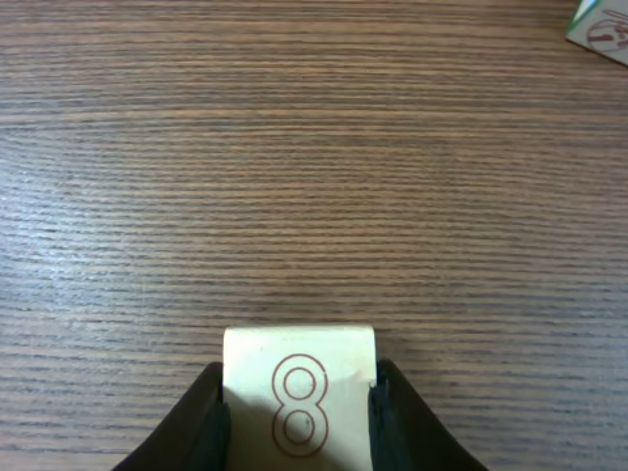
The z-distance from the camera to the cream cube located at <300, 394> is 3.3 inches.
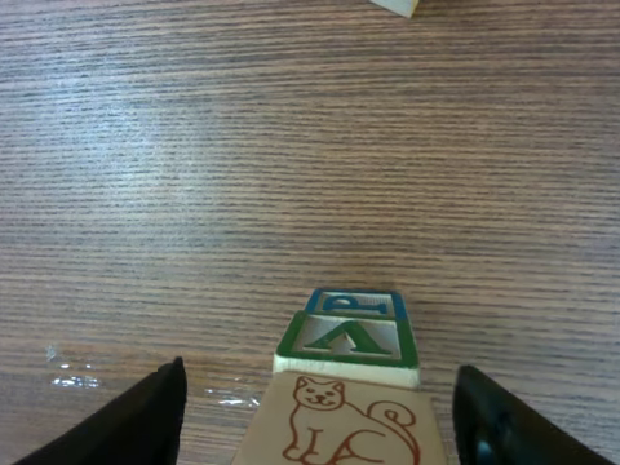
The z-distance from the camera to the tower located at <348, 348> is 3.7 inches.
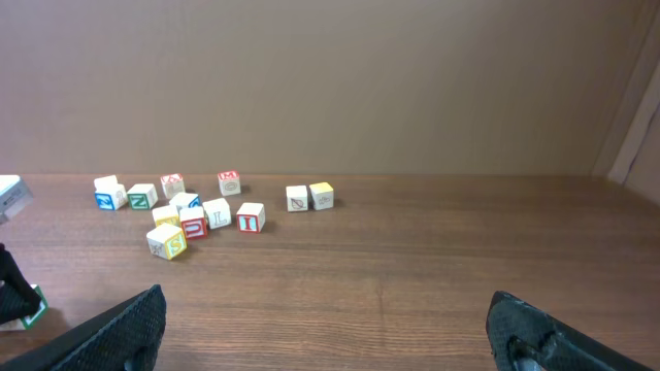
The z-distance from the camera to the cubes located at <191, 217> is 17.1 inches.
